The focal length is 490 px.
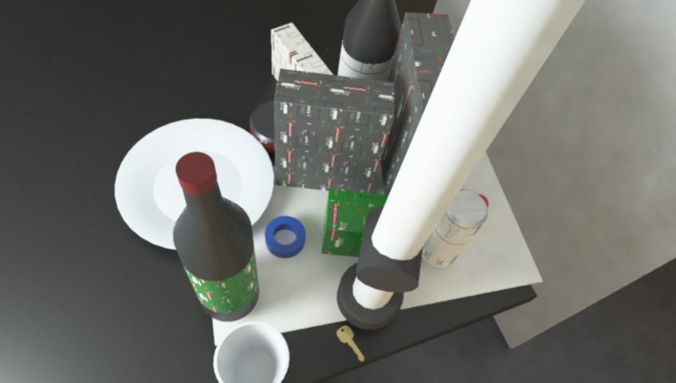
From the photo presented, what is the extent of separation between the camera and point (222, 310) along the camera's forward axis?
0.58 m

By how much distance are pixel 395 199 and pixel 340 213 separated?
0.747 feet

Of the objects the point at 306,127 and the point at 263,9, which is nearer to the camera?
the point at 306,127

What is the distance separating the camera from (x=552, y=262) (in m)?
1.14

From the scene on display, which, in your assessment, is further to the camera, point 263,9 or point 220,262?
point 263,9

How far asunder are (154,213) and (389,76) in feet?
1.26

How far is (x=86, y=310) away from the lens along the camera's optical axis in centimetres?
61.0

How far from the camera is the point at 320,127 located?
0.60 meters

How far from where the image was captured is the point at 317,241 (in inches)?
27.06

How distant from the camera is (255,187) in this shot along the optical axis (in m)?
0.71

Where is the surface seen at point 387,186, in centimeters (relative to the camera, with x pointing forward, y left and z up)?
(71.8, -7.2, 0.8)

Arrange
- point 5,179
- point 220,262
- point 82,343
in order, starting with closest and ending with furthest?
point 220,262 → point 82,343 → point 5,179

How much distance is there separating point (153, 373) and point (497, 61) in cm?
53.0

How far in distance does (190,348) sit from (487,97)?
0.49m

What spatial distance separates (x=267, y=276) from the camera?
25.75 inches

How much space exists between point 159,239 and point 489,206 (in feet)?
1.58

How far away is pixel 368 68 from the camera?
672 millimetres

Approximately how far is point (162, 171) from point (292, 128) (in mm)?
234

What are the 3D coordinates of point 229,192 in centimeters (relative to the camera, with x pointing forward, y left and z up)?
(70.8, 15.7, -0.2)

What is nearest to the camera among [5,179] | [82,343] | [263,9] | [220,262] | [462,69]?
[462,69]

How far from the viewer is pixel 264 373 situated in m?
0.59

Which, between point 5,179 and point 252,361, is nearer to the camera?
point 252,361

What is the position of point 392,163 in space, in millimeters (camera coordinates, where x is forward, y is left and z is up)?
(682, -76, 38)
